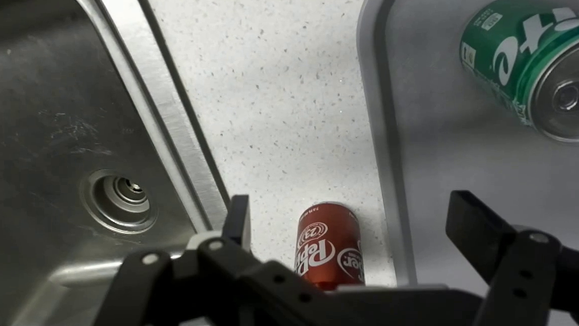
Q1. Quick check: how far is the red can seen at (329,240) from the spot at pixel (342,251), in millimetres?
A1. roughly 15 millimetres

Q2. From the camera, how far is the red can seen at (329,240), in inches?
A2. roughly 11.5 inches

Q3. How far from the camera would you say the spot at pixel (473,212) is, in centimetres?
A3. roughly 13.9 centimetres

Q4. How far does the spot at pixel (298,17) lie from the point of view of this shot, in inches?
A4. roughly 10.3 inches

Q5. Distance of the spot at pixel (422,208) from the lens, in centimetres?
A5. roughly 33.2 centimetres

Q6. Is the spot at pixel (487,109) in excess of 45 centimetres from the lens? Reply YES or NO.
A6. NO

